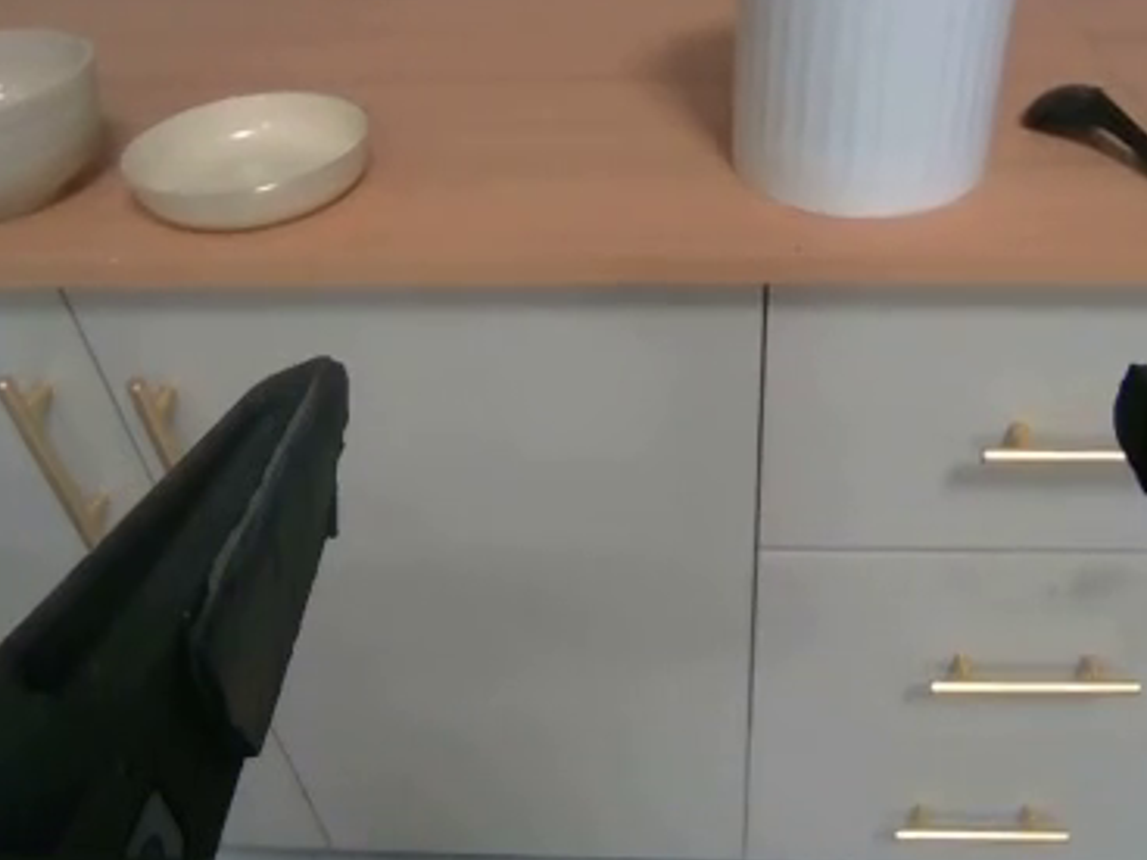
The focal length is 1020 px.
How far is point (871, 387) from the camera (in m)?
0.529
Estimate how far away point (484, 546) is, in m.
0.626
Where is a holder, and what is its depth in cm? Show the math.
Pixel: (880, 29)
Opposite edges: (735, 30), (1003, 39)
Size in the image = √((1003 − 735)² + (39 − 30)²) = 268 px
Physical size ≈ 12.0 cm
Distance from the camera = focal length × physical size / size in the image = 1020 × 12.0 / 268 = 45.7 cm
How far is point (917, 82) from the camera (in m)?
0.444
